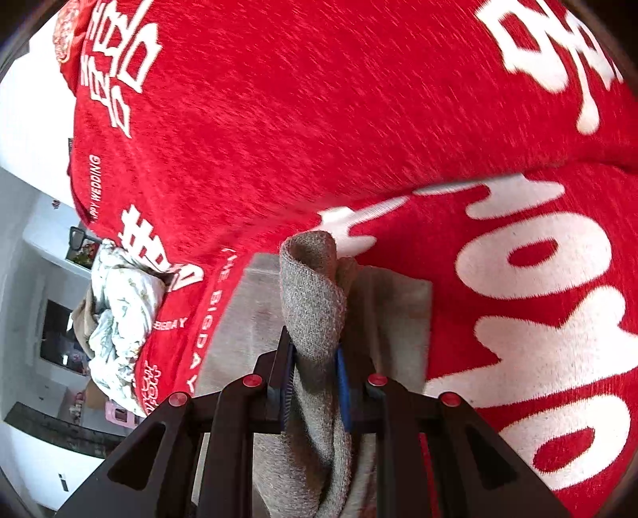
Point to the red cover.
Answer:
(319, 100)

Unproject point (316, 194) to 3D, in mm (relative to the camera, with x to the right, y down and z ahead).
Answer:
(3, -72, 220)

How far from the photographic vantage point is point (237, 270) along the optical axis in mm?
417

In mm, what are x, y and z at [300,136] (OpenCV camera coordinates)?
(-10, -108, 174)

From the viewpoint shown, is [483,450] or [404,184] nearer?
[483,450]

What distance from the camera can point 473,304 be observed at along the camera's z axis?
5.67 inches

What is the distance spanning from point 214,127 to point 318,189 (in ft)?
0.40

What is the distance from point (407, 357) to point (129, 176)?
0.56 m

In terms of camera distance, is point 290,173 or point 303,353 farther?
point 290,173

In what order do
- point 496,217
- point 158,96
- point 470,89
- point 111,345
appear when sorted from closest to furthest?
point 470,89 < point 496,217 < point 158,96 < point 111,345

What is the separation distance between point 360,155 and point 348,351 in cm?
14.3

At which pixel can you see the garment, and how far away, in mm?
(399,319), 162 mm

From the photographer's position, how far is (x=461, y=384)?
0.12 metres

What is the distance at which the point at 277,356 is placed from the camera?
94 mm

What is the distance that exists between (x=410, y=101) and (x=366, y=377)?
162 millimetres

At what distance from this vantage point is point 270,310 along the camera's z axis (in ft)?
0.79

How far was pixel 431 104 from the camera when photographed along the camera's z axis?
0.391 ft

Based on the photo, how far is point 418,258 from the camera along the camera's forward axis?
0.631ft

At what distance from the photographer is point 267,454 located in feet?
0.34
